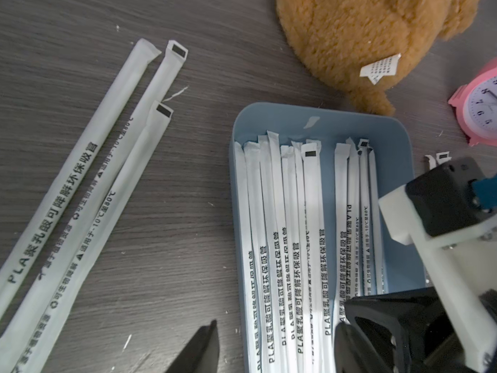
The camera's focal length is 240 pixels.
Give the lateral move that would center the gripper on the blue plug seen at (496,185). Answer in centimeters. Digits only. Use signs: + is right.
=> +10.6
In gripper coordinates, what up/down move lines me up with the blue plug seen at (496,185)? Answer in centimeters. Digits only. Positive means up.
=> +4.5
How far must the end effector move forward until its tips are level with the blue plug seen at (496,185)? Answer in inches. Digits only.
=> 1.7
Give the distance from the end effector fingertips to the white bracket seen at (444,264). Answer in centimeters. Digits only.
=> 9.5
